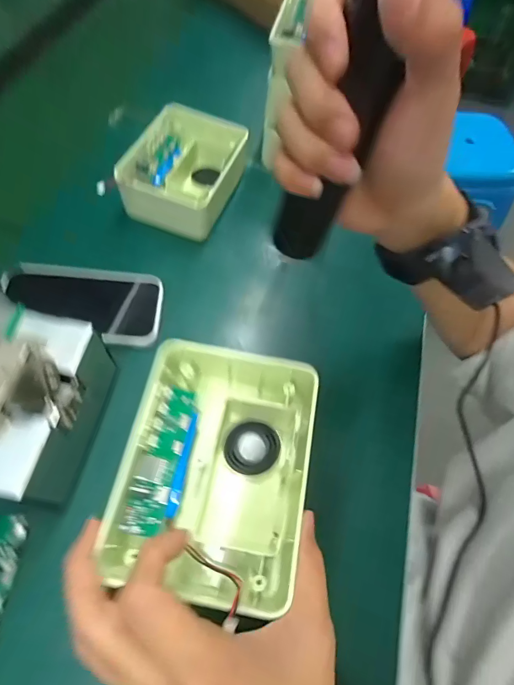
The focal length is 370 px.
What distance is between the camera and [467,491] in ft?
1.030

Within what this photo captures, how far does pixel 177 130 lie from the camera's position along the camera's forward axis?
0.475m

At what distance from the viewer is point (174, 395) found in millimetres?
249

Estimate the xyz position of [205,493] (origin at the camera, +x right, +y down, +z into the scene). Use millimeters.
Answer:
(-36, 106, 254)

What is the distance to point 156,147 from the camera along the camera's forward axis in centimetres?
44.4

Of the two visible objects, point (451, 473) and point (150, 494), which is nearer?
point (150, 494)

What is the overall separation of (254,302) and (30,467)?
9.79 inches

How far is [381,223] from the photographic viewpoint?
23.5 centimetres

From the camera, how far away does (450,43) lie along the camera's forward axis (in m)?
0.142

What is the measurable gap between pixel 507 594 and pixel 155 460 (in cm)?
24.6

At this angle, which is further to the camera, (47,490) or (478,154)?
(478,154)

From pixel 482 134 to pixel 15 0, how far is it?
1210 mm

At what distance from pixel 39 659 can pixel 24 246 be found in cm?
41.9

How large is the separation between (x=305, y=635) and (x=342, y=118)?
0.243m

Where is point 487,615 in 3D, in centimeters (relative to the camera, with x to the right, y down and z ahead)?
(15.8, 18.8, 24.5)

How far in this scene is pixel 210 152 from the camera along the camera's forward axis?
461mm

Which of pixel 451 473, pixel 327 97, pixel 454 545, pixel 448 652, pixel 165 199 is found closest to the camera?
pixel 327 97

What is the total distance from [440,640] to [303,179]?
1.172 feet

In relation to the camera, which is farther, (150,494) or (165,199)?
(165,199)

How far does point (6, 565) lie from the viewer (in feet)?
0.847

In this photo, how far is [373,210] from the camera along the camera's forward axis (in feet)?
0.737

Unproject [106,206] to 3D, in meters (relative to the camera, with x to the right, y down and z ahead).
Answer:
(-0.183, -0.164, 0.464)

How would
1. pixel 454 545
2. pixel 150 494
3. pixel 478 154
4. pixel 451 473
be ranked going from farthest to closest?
pixel 478 154 > pixel 451 473 > pixel 454 545 > pixel 150 494
